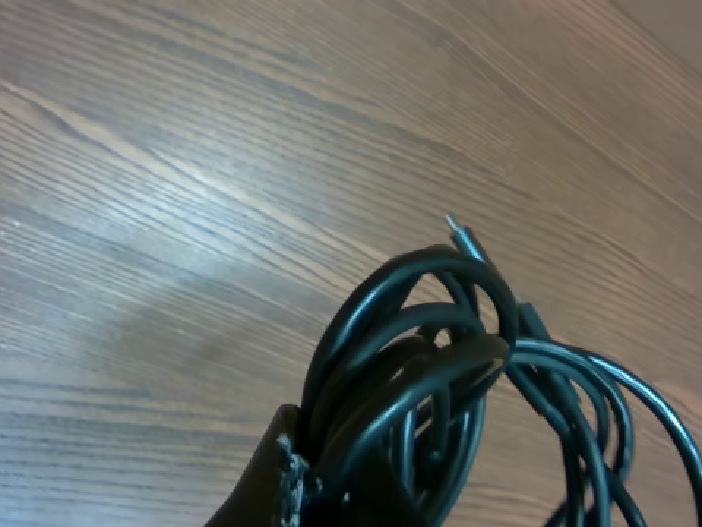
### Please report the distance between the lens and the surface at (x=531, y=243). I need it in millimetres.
approximately 488 mm

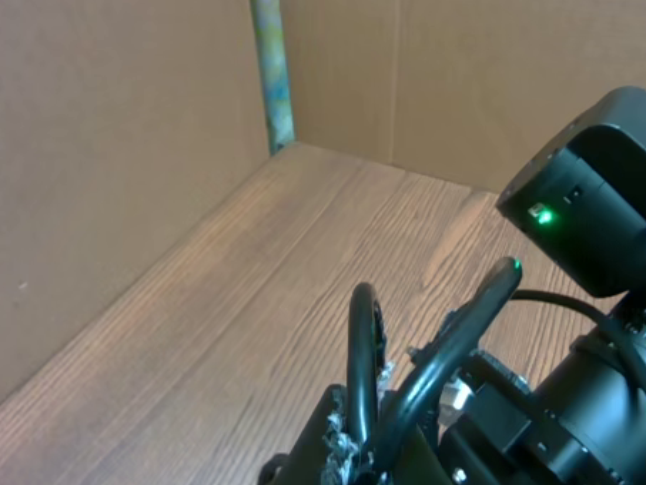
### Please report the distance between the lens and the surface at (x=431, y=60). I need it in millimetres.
approximately 699 mm

